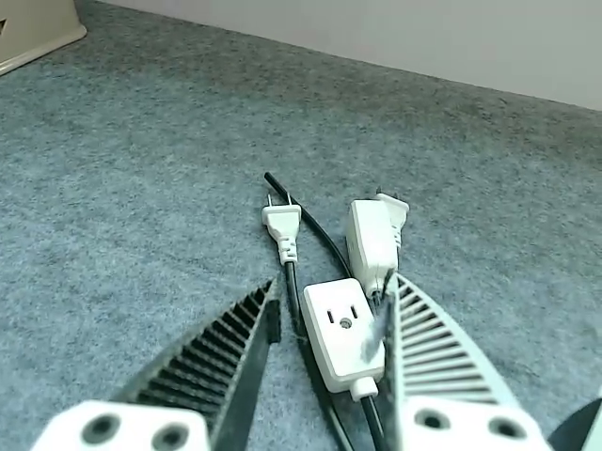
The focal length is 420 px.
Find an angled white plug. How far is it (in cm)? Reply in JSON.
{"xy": [337, 315], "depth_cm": 18.9}
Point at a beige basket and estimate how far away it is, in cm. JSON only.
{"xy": [36, 27], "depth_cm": 35.3}
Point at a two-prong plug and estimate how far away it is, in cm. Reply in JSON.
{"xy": [280, 220], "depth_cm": 24.2}
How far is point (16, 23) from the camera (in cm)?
33.8
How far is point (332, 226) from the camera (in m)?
0.26
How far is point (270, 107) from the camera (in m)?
0.34
